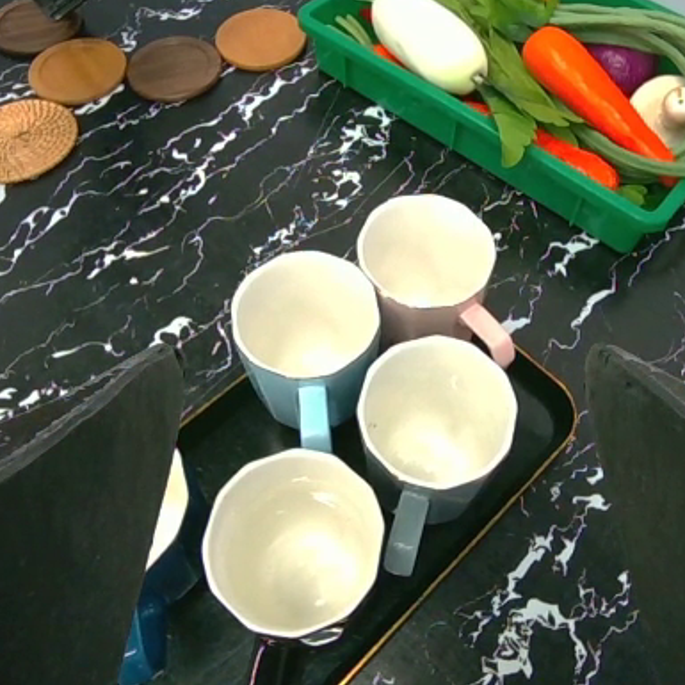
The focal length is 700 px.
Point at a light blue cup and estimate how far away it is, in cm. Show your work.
Location: (303, 312)
Endpoints: (270, 412), (332, 257)
Size in the image = √((332 - 270)² + (412 - 257)²) = 167 px
True size ≈ 10.0 cm
Depth = focal length × true size / size in the image = 700 × 10.0 / 167 = 41.9 cm
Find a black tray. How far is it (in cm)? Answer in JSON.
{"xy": [232, 433], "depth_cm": 46.2}
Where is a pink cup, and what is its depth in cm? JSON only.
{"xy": [426, 249], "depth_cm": 43.9}
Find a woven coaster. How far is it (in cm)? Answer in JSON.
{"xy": [18, 139], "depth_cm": 60.7}
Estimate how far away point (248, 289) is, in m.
0.397
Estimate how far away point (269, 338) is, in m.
0.403
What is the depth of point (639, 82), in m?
0.620
